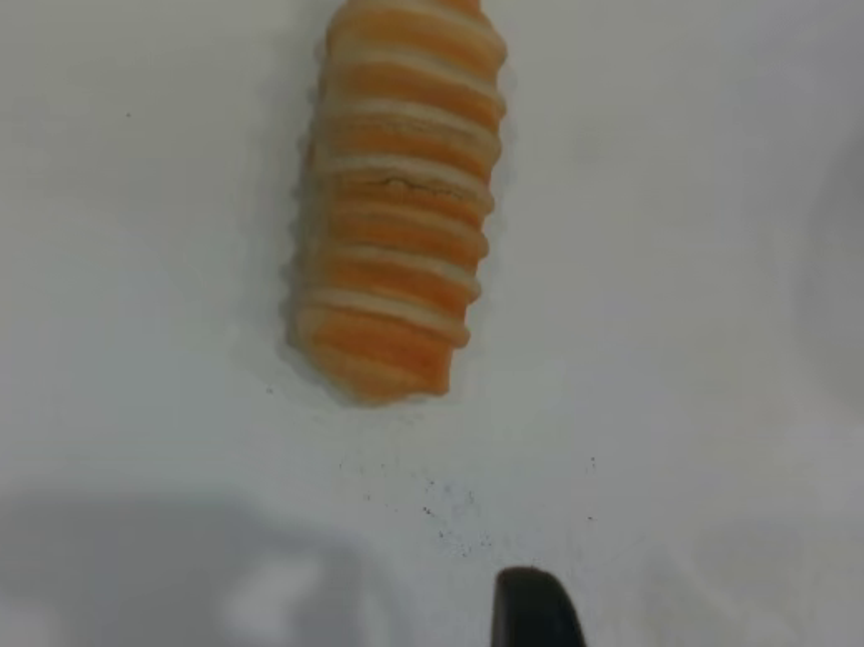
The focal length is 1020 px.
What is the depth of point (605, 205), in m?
0.379
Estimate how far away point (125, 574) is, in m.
0.328
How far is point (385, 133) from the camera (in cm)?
32.5
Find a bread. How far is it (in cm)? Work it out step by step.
Position in the image: (407, 147)
Edge pixels: (311, 186), (491, 209)
Apparent span = √((491 - 311)² + (209 - 186)²) = 181 px
Real span ≈ 6.0 cm
Distance = focal length · real span / apparent span = 1020 · 6.0 / 181 = 33.8 cm
